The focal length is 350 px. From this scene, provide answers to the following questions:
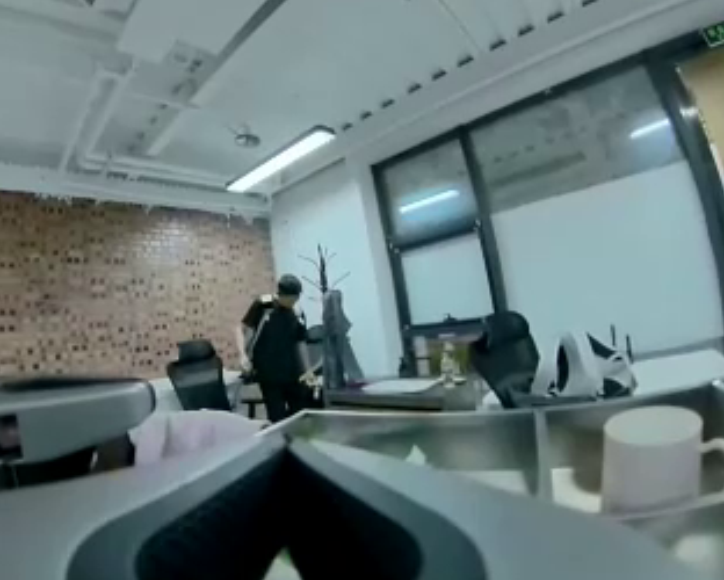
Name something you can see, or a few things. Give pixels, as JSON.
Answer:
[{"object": "mug", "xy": [664, 458]}]

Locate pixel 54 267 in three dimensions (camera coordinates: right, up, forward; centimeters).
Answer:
(-266.2, 15.0, 234.7)

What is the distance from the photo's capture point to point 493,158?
9.564 ft

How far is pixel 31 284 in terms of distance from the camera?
2181mm

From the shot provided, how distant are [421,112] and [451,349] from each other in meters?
2.057

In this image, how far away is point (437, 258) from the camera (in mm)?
3269

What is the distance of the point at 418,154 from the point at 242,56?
2.020 m

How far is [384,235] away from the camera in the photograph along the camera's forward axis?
3452 millimetres

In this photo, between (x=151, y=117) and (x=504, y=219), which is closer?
(x=151, y=117)

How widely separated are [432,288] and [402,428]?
9.479 feet

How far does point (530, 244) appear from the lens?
279.3 cm

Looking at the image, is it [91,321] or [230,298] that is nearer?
[91,321]

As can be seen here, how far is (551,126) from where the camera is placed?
8.566 feet

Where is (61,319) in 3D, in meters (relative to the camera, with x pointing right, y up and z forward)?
(-2.578, -0.308, 2.373)

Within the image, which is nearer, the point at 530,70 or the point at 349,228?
the point at 530,70

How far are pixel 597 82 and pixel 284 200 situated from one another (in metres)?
3.331

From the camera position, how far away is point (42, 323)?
7.360 ft

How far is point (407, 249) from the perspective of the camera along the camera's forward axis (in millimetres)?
3440
